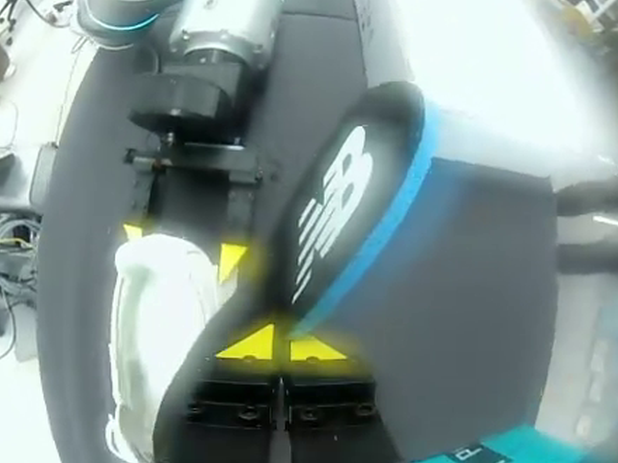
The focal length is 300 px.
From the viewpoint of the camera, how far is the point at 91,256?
0.838ft

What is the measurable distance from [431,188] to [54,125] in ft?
5.264

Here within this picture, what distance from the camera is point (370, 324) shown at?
0.283 meters

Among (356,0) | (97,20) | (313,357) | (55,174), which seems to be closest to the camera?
(313,357)

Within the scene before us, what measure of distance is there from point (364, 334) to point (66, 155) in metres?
0.401

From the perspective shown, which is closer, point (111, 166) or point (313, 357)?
point (313, 357)

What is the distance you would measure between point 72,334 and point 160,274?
0.200 metres

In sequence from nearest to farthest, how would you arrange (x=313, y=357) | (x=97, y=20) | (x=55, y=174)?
(x=313, y=357) → (x=97, y=20) → (x=55, y=174)

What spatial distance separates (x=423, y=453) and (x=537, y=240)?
0.316m

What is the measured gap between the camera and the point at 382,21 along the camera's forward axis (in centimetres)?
25.4

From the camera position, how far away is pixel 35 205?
0.669 metres

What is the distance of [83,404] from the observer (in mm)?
228

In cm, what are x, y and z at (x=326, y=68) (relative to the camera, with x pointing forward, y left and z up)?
(31.4, -2.4, 19.4)

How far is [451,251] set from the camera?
30.3 centimetres

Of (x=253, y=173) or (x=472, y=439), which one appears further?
(x=472, y=439)

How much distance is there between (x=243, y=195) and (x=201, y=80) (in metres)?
0.098

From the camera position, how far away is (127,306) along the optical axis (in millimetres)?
177

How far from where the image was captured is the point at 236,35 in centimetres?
19.6

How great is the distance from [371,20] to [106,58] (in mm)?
357

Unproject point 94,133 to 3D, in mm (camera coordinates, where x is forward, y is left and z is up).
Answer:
(272, 254, 115)

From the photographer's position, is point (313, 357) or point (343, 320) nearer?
point (313, 357)

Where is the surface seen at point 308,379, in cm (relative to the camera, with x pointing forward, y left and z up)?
(8.0, 0.0, -4.4)

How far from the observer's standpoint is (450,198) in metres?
0.311
